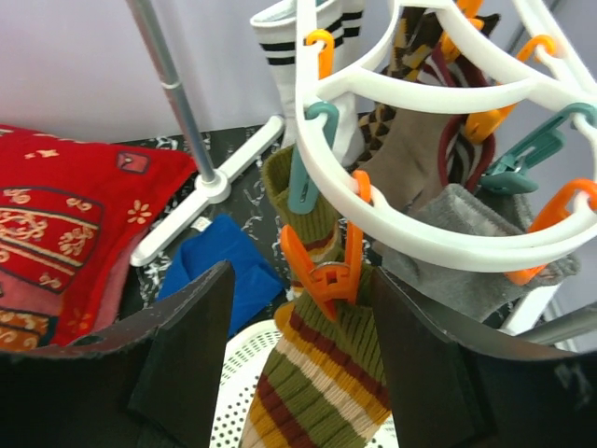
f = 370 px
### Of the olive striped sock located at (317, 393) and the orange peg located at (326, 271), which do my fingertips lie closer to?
closer: the orange peg

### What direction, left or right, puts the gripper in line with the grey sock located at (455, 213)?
That's right.

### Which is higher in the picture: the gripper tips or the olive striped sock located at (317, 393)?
The gripper tips are higher in the picture.

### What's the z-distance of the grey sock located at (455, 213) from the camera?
It's roughly 17.3 centimetres from the lens.

